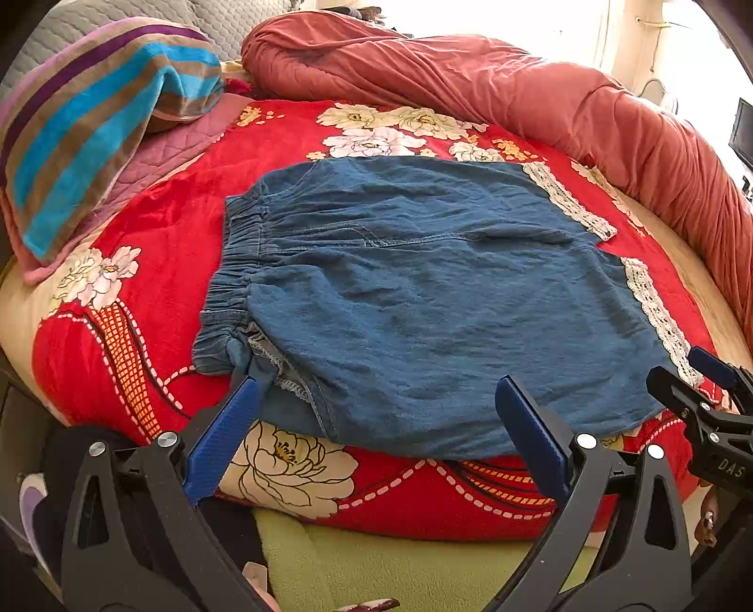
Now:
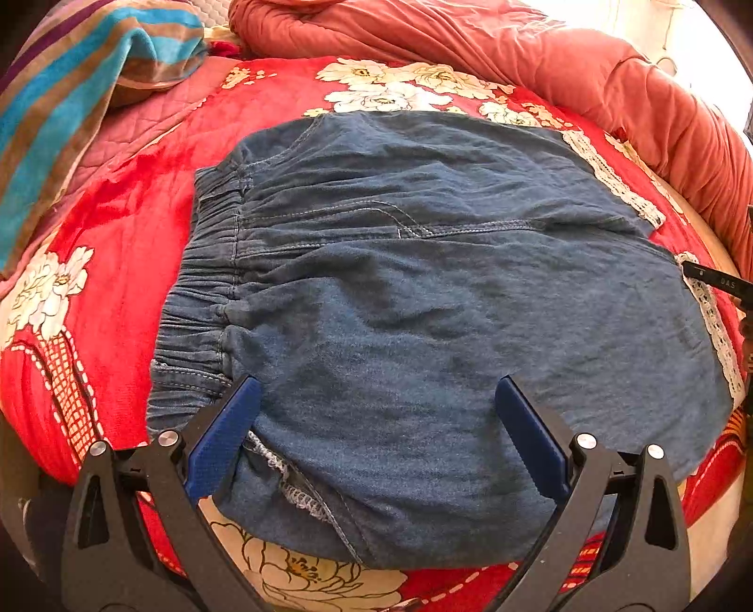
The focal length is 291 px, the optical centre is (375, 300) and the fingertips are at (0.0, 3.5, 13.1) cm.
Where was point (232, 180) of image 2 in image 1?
[254, 207]
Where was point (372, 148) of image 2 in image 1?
[353, 187]
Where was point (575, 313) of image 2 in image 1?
[492, 295]
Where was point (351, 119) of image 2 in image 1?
[340, 164]
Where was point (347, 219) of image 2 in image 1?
[331, 234]
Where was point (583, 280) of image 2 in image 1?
[505, 275]
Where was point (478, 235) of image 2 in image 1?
[420, 245]
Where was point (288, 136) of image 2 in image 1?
[295, 175]
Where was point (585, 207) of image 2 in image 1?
[518, 224]
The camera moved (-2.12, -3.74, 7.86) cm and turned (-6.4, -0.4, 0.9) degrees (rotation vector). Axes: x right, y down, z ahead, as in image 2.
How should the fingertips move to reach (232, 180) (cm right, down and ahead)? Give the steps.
In image 1: (254, 207)
Lens distortion: too large to triangulate
Depth ≈ 17.5 cm
Right of the camera ≈ -10.1 cm
Down from the camera ≈ -8.5 cm
Offset = (right, down, depth) - fingertips = (-10.1, -8.5, 17.5) - (0.0, 3.5, 13.1) = (-10.1, -12.0, 4.4) cm
Between the fingers? no
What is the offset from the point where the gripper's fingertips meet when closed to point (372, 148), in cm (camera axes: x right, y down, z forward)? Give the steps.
In image 1: (353, 187)
Lens distortion: too large to triangulate
Depth ≈ 19.3 cm
Right of the camera ≈ -0.3 cm
Down from the camera ≈ -11.2 cm
Offset = (right, down, depth) - fingertips = (-0.3, -11.2, 19.3) - (0.0, 3.5, 13.1) = (-0.3, -14.7, 6.2) cm
Between the fingers? no
